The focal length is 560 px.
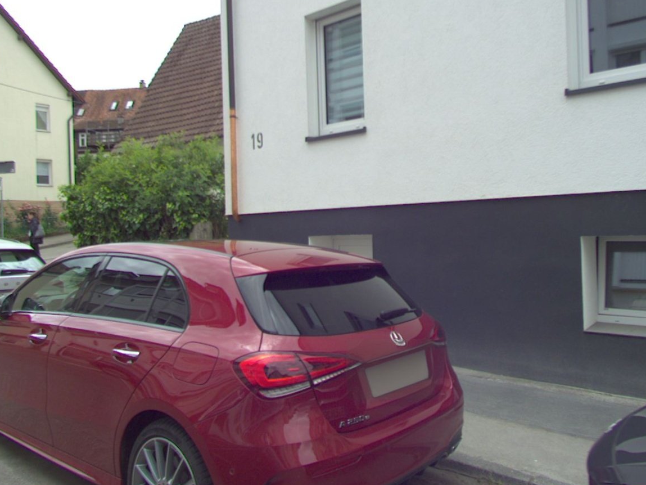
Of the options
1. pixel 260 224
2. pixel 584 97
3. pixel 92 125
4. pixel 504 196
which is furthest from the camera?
pixel 92 125

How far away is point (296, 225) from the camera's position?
6.77m

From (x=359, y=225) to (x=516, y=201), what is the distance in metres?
1.76

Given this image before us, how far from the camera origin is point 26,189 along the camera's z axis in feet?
102

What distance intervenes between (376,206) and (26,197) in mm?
30330

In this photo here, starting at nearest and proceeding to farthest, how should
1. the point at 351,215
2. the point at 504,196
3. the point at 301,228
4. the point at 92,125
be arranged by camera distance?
the point at 504,196 → the point at 351,215 → the point at 301,228 → the point at 92,125

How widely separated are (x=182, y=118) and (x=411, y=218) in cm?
1859

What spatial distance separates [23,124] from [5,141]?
52.6 inches

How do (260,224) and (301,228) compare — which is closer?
(301,228)

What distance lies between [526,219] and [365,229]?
1.77 m

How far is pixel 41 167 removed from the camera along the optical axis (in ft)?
105

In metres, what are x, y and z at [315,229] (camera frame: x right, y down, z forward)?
(-0.09, -0.14, 6.60)

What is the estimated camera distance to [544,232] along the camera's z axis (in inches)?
189

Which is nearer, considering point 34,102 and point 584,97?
point 584,97

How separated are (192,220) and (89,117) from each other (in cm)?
4969

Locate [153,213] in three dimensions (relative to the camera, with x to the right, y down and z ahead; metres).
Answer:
(-2.70, -0.45, 8.98)

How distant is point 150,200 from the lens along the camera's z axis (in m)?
9.05

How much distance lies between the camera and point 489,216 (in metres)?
5.19

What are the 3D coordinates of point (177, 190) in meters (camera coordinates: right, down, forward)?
(-2.24, -0.79, 8.69)

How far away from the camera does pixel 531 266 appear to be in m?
4.90

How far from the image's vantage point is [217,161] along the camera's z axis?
9.34m

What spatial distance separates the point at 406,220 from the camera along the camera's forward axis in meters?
5.78
